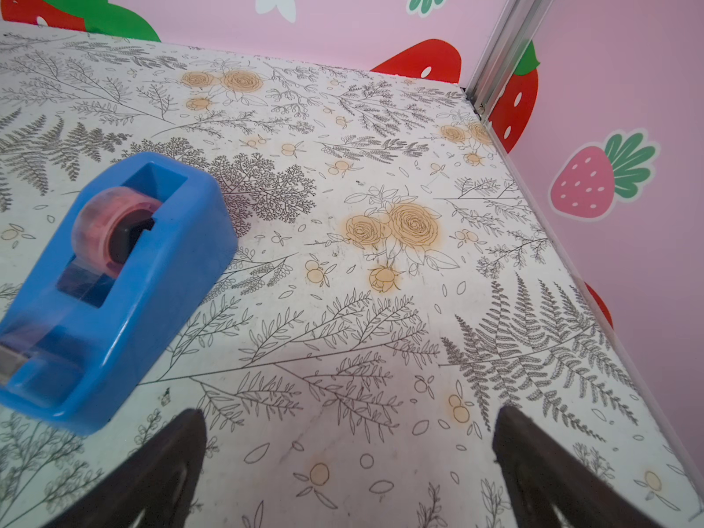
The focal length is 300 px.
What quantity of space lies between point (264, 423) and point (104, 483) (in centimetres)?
8.2

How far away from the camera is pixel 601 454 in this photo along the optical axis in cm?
16.6

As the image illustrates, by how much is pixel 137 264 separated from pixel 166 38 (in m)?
0.33

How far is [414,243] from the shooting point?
8.82 inches

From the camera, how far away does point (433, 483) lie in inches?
5.66

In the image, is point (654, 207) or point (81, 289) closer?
point (81, 289)

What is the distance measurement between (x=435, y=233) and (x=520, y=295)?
0.242 ft

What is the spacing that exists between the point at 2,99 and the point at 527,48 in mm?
515

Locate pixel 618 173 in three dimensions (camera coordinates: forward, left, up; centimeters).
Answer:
(26.6, -23.7, 7.5)

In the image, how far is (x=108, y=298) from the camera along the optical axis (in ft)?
0.41

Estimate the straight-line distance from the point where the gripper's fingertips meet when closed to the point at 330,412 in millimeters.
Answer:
60

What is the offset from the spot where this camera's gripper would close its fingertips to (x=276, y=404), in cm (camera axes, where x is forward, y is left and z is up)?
(5.2, 3.7, -1.6)

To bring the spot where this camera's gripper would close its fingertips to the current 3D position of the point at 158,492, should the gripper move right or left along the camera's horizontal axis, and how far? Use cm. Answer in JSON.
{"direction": "left", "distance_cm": 4.9}

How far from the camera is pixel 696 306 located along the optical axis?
20.8 cm

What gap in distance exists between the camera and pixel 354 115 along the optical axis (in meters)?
0.30

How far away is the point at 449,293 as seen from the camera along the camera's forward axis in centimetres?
20.5

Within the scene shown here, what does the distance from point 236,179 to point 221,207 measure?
0.07 meters

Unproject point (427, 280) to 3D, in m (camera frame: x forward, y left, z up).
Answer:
(0.208, -0.053, -0.010)

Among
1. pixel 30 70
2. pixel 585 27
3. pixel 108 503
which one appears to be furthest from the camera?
pixel 585 27

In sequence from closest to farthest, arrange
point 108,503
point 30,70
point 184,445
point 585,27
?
point 108,503 < point 184,445 < point 30,70 < point 585,27

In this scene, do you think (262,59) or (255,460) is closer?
(255,460)

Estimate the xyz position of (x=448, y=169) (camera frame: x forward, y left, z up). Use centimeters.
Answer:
(28.5, -9.2, 8.5)

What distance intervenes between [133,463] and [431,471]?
0.13 m

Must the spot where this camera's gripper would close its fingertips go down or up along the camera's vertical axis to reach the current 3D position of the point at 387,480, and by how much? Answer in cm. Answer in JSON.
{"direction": "down", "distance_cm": 4.6}

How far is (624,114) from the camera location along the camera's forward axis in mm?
264

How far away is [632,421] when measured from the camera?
180 millimetres

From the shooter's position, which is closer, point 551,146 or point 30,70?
point 30,70
